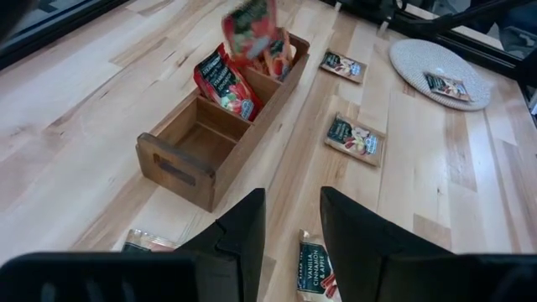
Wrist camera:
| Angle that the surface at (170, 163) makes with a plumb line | 2° |
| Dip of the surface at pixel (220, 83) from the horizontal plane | 36° |
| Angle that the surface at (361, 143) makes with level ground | 1° |
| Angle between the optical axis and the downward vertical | 38° |
